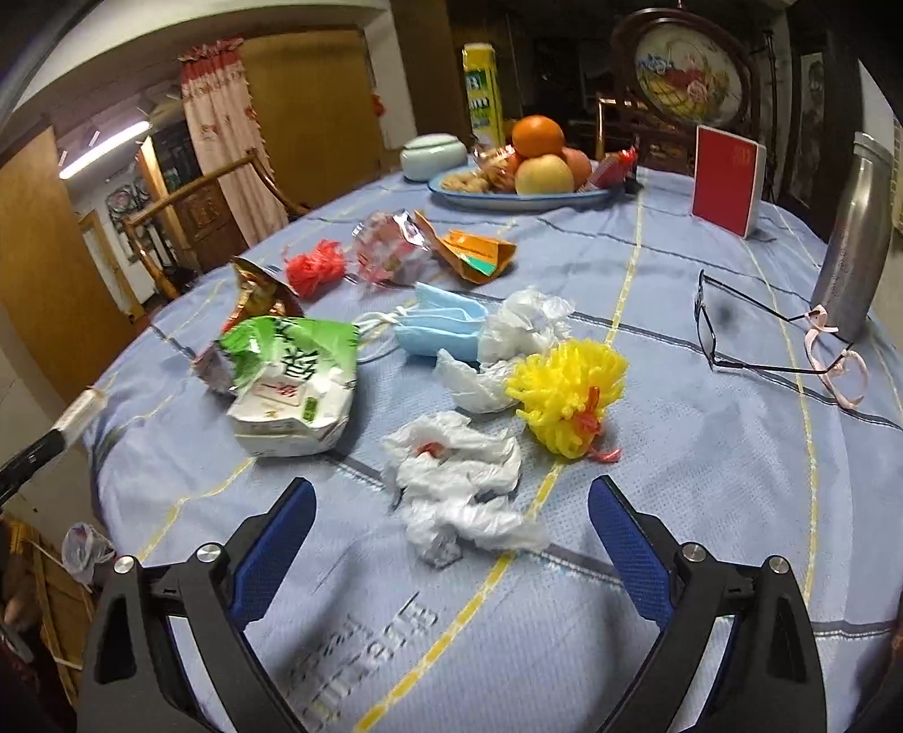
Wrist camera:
What's nearer the camera in this picture, the yellow pompom seen at column 565, row 390 or the fruit plate seen at column 490, row 202?
the yellow pompom
What's the minimum gripper opening that fits around the yellow pompom seen at column 565, row 390? Roughly is fine.
0.04 metres
